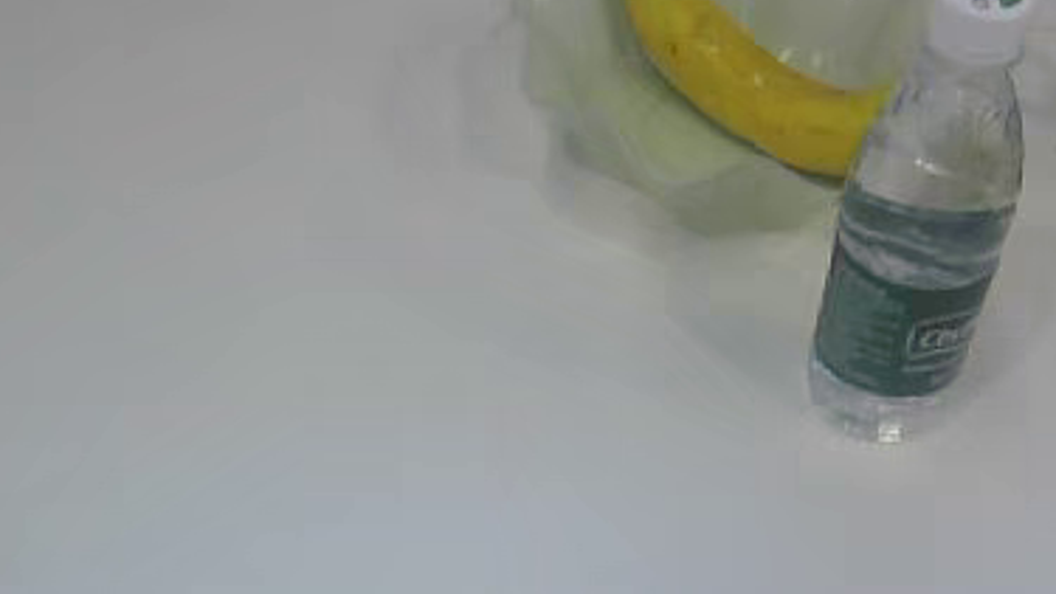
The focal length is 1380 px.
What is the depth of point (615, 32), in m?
0.67
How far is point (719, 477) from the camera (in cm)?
53.4
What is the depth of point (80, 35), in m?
0.69
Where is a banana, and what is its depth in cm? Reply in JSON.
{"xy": [792, 116], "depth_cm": 62.7}
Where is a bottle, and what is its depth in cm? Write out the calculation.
Location: (936, 173)
Opposite edges: (848, 178), (1007, 228)
Size in the image = √((1007 − 848)² + (228 − 178)²) = 167 px
Actual size ≈ 5.7 cm
Depth = focal length × actual size / size in the image = 1380 × 5.7 / 167 = 47.1 cm
